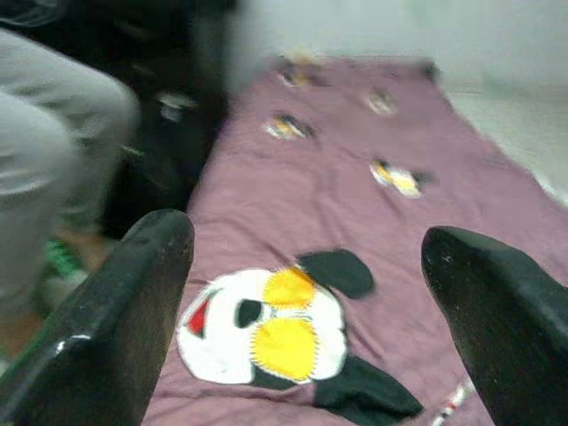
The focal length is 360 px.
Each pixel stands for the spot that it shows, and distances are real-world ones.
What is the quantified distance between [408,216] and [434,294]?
0.502 meters

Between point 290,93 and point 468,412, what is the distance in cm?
98.2

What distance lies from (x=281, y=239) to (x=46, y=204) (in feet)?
1.320

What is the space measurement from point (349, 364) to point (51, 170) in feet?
1.765

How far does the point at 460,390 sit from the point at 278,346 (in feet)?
0.563

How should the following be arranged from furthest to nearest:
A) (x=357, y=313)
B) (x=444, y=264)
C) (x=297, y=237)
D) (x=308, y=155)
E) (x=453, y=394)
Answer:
(x=308, y=155) → (x=297, y=237) → (x=357, y=313) → (x=453, y=394) → (x=444, y=264)

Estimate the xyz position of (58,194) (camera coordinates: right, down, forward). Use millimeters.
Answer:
(-380, -28, 608)

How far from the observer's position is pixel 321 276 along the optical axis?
1.473ft

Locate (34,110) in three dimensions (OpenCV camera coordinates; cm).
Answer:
(-40.3, -16.3, 58.4)

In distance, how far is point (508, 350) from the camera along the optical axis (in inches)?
2.59

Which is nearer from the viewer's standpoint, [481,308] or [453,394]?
[481,308]

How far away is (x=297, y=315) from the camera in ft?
1.307

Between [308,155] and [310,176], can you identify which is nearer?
[310,176]

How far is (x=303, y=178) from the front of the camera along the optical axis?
671mm

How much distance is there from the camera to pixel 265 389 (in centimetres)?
31.7

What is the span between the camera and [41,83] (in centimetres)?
71.7

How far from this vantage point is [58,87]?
0.728 metres

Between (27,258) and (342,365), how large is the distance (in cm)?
60.3

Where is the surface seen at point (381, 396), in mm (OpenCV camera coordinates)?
(82, 157, 306)

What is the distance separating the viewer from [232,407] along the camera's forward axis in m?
0.303

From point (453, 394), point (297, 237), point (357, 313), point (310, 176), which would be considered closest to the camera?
point (453, 394)

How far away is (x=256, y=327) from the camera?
15.18 inches
